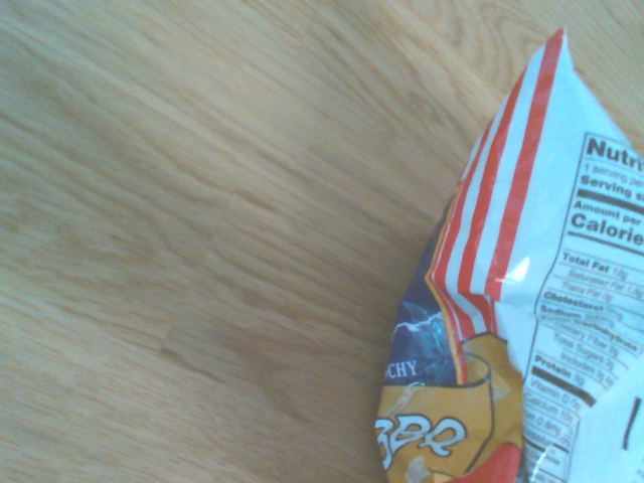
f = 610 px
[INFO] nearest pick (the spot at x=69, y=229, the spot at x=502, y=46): the spot at x=69, y=229
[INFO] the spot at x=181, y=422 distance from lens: 6.0 inches
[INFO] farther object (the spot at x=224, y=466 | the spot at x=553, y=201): the spot at x=224, y=466
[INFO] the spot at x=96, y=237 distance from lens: 5.9 inches
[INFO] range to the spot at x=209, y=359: 6.3 inches
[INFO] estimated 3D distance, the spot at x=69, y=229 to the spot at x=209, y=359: 1.9 inches
